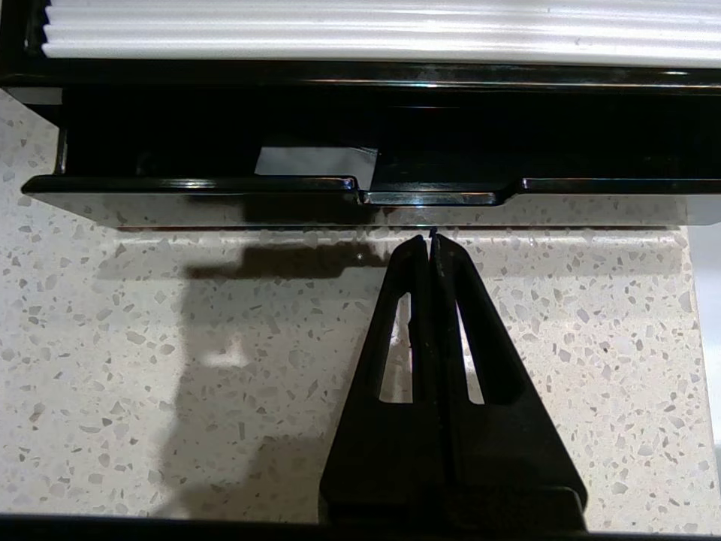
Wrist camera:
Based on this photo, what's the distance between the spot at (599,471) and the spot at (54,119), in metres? approx 0.221 m
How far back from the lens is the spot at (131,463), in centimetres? It's roughly 18.1 cm from the lens.
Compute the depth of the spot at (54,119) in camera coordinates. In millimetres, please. The depth is 146 mm.
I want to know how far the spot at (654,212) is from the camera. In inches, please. Approximately 6.1 in.
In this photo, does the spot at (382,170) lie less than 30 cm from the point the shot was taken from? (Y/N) Y.
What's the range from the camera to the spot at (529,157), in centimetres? Maybe 17.6 cm.
